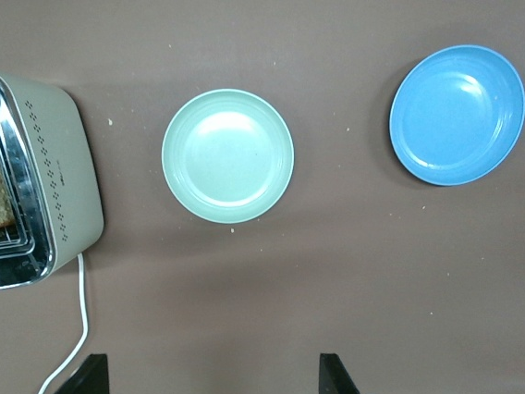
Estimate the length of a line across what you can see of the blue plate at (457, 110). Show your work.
Physical span: about 19.8 cm
Edges: (457, 46), (457, 184)
Apparent span = 184 - 46 = 138 px
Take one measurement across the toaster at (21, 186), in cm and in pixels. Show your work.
Physical span: about 24.2 cm
Edges: (21, 78), (21, 285)
Apparent span = 285 - 78 = 207 px
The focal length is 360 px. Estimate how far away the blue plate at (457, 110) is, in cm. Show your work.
Depth = focal length * physical span / apparent span = 360 * 19.8 / 138 = 51.7 cm
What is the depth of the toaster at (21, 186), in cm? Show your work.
Depth = focal length * physical span / apparent span = 360 * 24.2 / 207 = 42.1 cm
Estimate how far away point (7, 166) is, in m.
0.386
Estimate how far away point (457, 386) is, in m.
0.658
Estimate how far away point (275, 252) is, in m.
0.598
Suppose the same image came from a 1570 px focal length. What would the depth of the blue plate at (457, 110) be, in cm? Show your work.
Depth = focal length * physical span / apparent span = 1570 * 19.8 / 138 = 225.3 cm
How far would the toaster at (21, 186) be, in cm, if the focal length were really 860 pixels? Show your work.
Depth = focal length * physical span / apparent span = 860 * 24.2 / 207 = 100.5 cm
